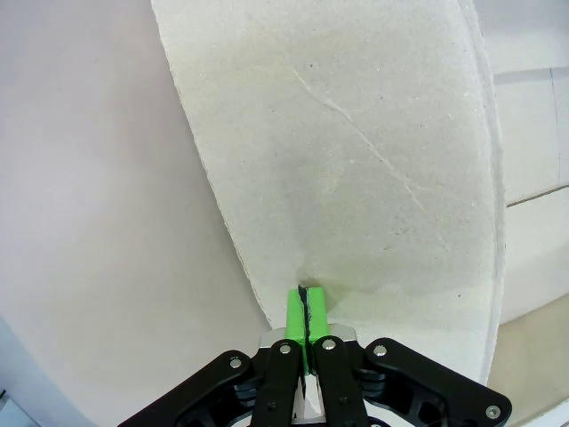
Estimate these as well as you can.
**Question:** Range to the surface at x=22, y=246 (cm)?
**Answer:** 23

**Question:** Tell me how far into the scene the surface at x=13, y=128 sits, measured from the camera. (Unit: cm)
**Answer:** 19

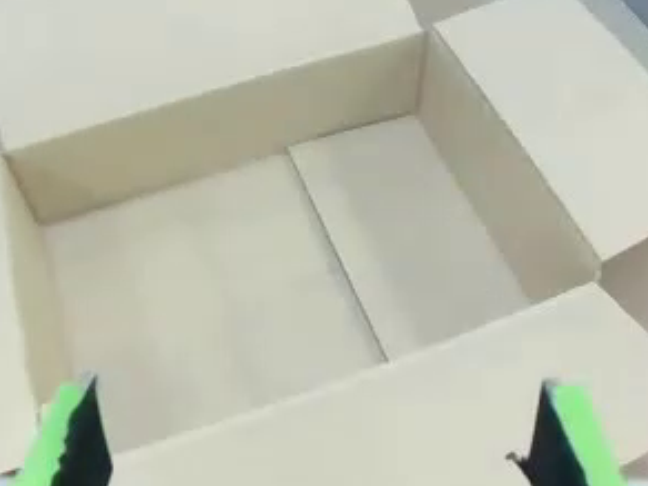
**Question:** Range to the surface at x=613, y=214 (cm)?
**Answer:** 50

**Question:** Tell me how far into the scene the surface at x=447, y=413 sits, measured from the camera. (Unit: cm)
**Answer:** 43

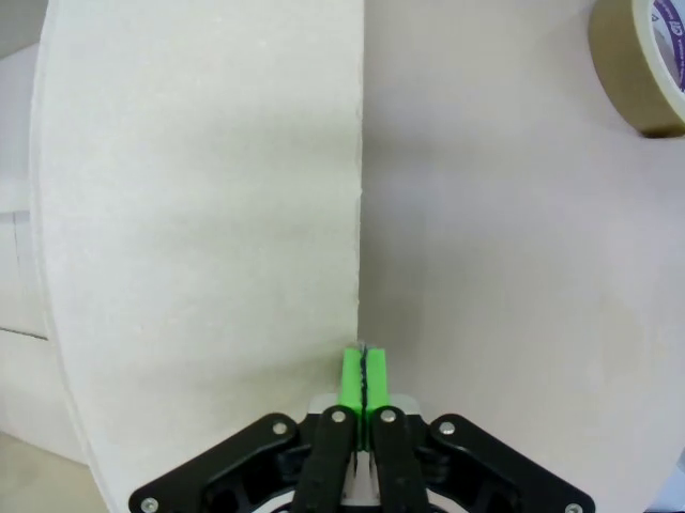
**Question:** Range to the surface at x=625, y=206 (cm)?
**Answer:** 20

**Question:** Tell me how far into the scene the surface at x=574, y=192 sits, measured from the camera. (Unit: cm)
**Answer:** 20

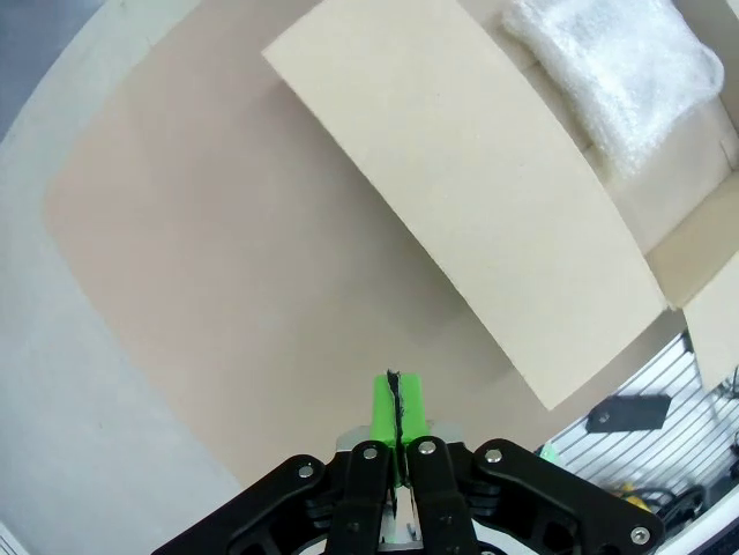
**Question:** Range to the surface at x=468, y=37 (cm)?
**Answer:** 24

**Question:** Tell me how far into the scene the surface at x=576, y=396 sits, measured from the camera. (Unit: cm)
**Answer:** 40

